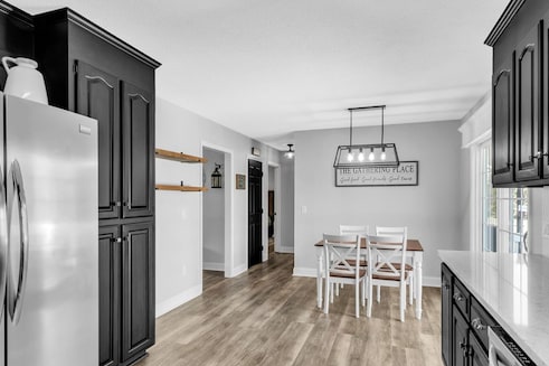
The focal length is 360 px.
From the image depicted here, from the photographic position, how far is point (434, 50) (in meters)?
2.90

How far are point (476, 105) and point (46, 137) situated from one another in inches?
177

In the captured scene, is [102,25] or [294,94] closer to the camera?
[102,25]

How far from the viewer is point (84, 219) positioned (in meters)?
2.02

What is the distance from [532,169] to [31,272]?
247 cm

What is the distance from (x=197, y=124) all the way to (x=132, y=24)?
8.43ft

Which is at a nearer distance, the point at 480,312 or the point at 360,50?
the point at 480,312

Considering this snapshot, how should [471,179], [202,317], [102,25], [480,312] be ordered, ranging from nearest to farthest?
[480,312] → [102,25] → [202,317] → [471,179]

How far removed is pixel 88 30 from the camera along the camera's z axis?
2368 millimetres

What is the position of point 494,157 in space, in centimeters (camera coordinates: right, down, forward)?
(147, -17, 245)

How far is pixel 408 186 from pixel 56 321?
16.5 feet

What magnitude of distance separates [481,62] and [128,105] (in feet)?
9.47

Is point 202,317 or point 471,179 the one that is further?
point 471,179

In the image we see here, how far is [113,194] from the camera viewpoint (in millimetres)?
2507

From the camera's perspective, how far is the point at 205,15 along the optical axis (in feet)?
7.59

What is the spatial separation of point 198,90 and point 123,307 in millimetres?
2271

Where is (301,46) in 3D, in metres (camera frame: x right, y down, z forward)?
(0.20, -1.01, 2.76)

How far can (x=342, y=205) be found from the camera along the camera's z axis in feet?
19.4

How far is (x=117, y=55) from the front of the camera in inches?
104

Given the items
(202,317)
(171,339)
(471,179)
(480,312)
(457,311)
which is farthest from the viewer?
(471,179)

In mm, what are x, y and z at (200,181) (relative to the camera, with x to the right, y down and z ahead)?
(-1036, -10, 5068)

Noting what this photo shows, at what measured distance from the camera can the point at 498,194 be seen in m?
3.82

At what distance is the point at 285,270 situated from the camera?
6577 millimetres
